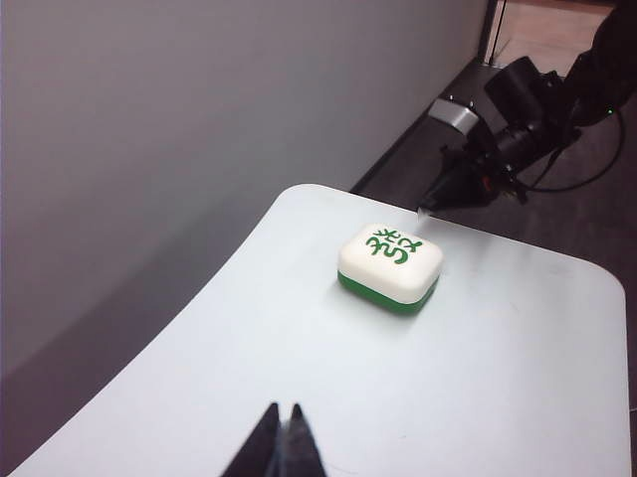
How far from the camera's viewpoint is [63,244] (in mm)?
757

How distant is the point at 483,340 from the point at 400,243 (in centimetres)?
13.1

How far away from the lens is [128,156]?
818mm

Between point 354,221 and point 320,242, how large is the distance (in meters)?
0.070

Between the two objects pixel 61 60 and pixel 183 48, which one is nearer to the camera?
pixel 61 60

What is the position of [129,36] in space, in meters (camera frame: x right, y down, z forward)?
(-0.324, -0.335, 0.746)

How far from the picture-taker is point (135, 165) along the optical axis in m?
0.838

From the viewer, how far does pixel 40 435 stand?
83.9cm

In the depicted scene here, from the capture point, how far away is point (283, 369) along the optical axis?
43.9 cm

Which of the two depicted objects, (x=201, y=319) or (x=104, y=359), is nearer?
(x=201, y=319)

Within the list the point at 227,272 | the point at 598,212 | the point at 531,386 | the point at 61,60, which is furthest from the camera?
the point at 598,212

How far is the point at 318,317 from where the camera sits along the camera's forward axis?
1.615 feet

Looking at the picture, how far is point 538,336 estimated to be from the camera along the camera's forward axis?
47.5 cm

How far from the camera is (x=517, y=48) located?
9.463 feet

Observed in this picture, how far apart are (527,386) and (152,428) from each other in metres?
0.340

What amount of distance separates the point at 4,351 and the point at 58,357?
0.359 ft

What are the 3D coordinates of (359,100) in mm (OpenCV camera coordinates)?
(116, -490, 1593)

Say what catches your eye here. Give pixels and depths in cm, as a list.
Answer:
- foam mahjong (390, 266): 47.1 cm
